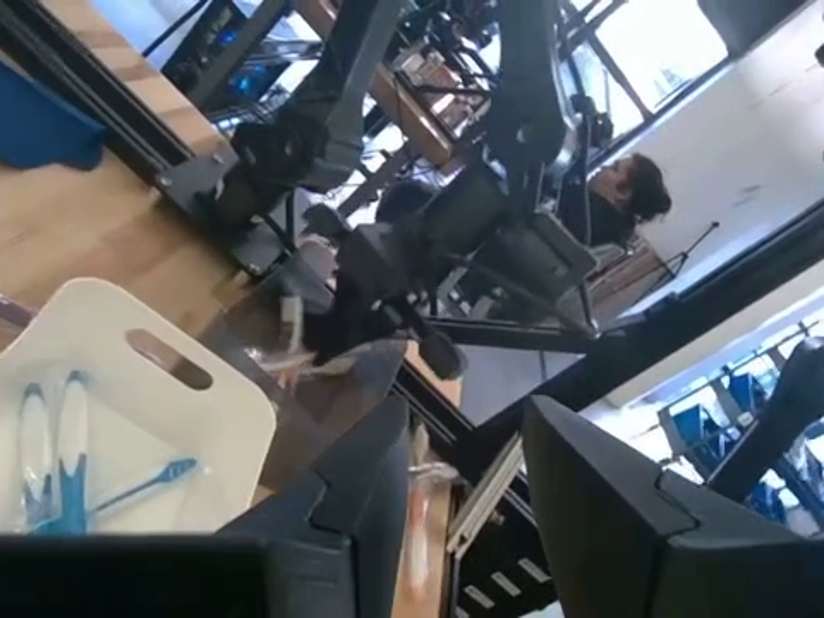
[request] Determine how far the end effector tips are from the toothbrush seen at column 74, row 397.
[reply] roughly 11.8in
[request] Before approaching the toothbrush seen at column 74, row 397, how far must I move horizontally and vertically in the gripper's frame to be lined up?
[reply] left by 8.4in and down by 3.9in
